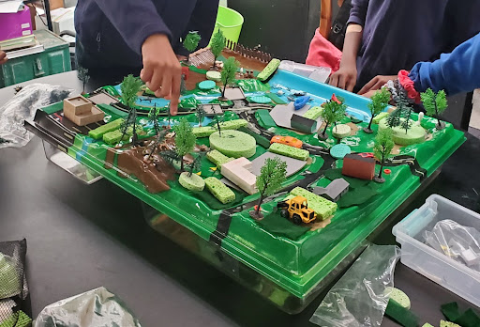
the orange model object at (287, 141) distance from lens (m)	1.38
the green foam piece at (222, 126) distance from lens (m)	1.42
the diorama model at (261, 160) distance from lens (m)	1.33
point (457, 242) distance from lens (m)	1.21
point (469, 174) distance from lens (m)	1.42
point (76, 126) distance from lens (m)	1.39
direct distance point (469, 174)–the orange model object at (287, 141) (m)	0.36
